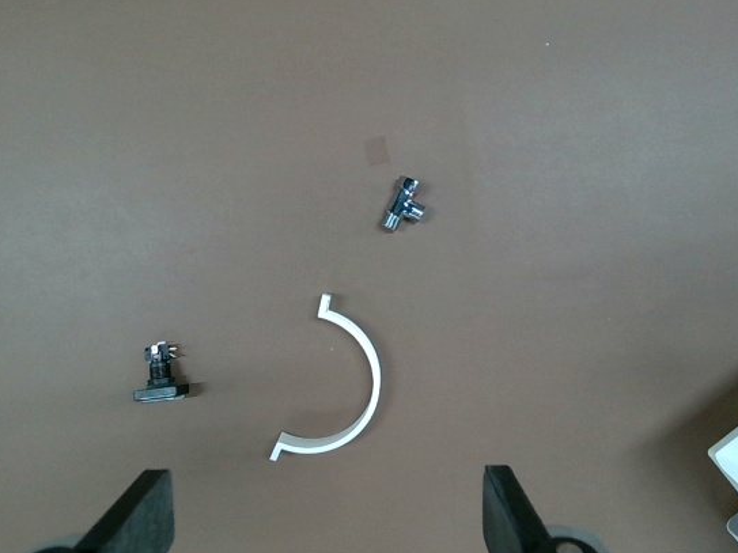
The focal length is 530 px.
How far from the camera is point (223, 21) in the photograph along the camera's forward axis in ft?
1.886

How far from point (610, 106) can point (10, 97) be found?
2.182ft

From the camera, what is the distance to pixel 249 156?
0.581m

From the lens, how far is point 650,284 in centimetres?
57.0

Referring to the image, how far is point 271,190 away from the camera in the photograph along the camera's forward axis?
0.582 meters

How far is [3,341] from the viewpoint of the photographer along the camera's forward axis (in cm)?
60.2

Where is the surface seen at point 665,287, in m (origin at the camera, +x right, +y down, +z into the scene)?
(0.321, 0.012, 0.569)

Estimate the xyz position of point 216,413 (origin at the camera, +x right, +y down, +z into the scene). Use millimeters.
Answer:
(-173, 156, 596)

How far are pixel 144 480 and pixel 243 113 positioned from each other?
503 mm

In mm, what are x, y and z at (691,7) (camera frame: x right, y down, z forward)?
(339, -283, 554)

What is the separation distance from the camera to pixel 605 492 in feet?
1.911

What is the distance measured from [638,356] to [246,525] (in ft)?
1.572

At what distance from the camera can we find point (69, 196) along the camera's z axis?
0.591m

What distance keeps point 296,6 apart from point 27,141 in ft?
1.116

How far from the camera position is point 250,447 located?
0.596m

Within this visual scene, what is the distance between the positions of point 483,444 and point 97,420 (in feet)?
1.453

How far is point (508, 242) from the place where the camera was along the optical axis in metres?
0.574

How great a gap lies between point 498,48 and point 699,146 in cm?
23.8
